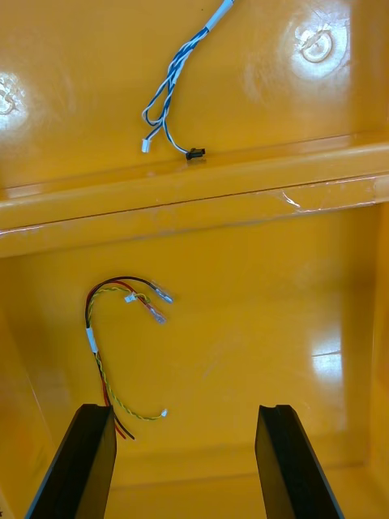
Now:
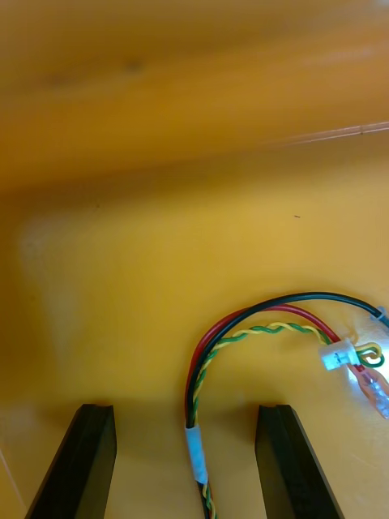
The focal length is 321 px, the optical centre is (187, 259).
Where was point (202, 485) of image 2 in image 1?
[95, 353]
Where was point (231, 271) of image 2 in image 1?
[98, 269]
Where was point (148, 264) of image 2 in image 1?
[69, 266]
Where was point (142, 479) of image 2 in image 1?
[72, 353]
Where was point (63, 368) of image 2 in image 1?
[39, 305]
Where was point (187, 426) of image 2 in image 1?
[86, 327]
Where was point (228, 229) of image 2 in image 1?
[95, 254]
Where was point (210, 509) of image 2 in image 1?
[100, 365]
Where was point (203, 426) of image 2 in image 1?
[94, 328]
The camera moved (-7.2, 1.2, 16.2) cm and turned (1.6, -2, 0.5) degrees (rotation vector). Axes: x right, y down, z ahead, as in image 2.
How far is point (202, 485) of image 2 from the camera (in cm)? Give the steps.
In image 1: (95, 353)
Lens distortion: small
With the camera's turn undone = (95, 353) rotated by (-1.6, 2, -0.5) degrees = (107, 363)
Disparity in y = 363 − 485 = -122 px
Pixels from centre = 363 − 259 = 104 px
Depth = (focal length × move down − pixels from centre × move ahead) ÷ disparity = (321 × 1.2 − 104 × 16.2) ÷ (-122) = (385.2 − 1684.8) ÷ (-122) = -1299.6 ÷ (-122) = 10.7 cm
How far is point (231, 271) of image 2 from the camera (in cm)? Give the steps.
In image 1: (98, 269)
Lens distortion: small
With the camera's turn undone = (98, 269) rotated by (-1.6, 2, -0.5) degrees = (110, 279)
Disparity in x = 110 − 231 = -121 px
Pixels from centre = 110 − 187 = -77 px
Depth = (focal length × move right − pixels from centre × move ahead) ÷ disparity = (321 × (-7.2) − (-77) × 16.2) ÷ (-121) = (-2311.2 − (-1247.4)) ÷ (-121) = -1063.8 ÷ (-121) = 8.8 cm
